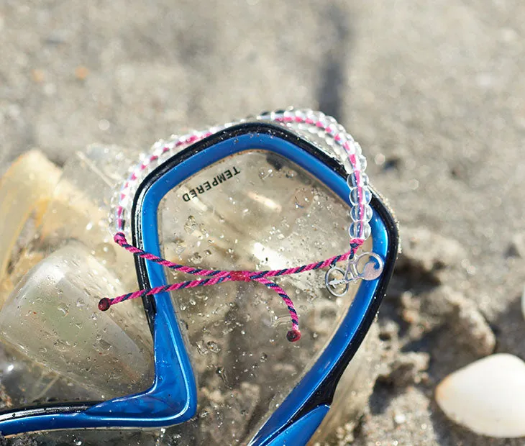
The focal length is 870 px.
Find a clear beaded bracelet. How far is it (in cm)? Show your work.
Position in the image: (217, 277)
Opposite edges: (116, 229), (370, 199)
Size in pixels = sqrt((370 - 116)**2 + (229 - 199)**2) = 256 px
Real size ~ 6.6 cm
Depth = focal length * real size / size in pixels = 870 * 6.6 / 256 = 22.4 cm
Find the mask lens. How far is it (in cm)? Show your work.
Position in the image: (242, 311)
Opposite edges: (237, 441), (263, 152)
Size in pixels = sqrt((263 - 237)**2 + (441 - 152)**2) = 290 px
Real size ~ 7.7 cm
Depth = focal length * real size / size in pixels = 870 * 7.7 / 290 = 23.1 cm
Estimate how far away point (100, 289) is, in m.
0.226
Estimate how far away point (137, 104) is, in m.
0.330
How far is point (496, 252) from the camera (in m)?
0.308
